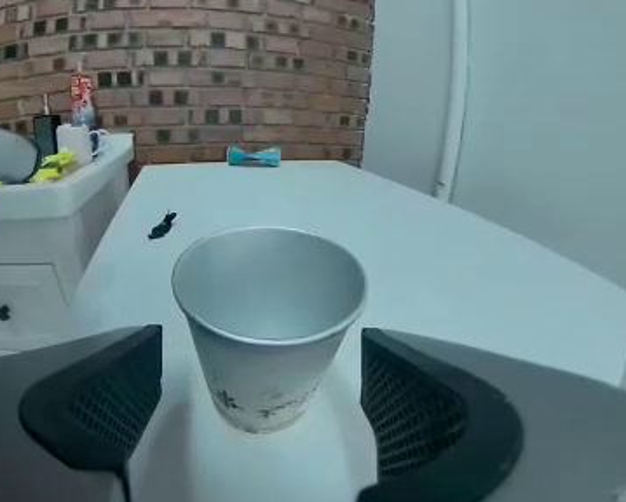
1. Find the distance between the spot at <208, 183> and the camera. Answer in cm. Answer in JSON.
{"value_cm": 47.6}
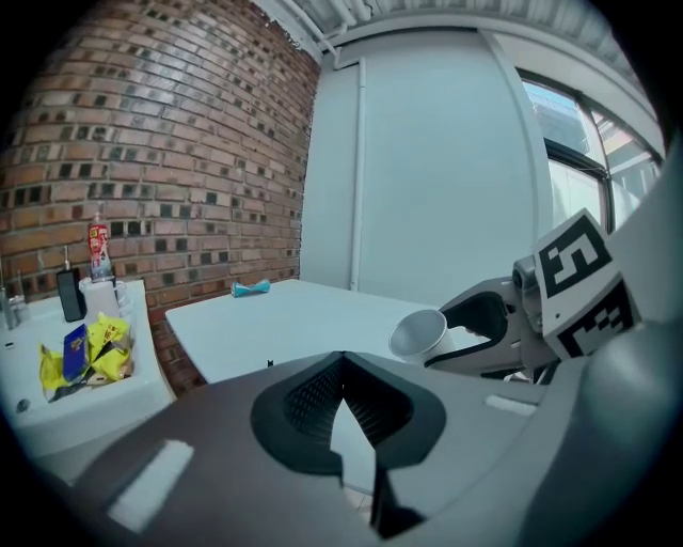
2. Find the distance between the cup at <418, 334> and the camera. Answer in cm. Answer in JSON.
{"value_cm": 17.6}
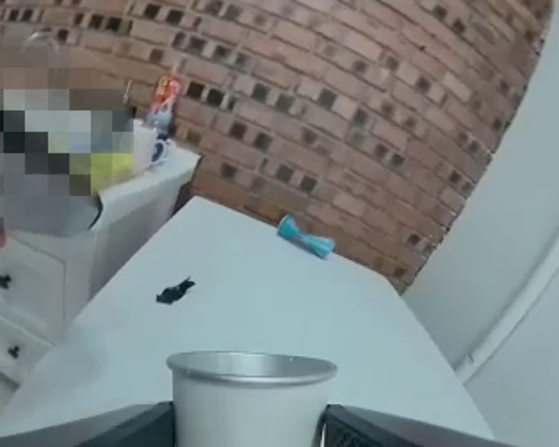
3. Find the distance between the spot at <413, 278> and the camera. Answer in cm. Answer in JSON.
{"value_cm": 94.4}
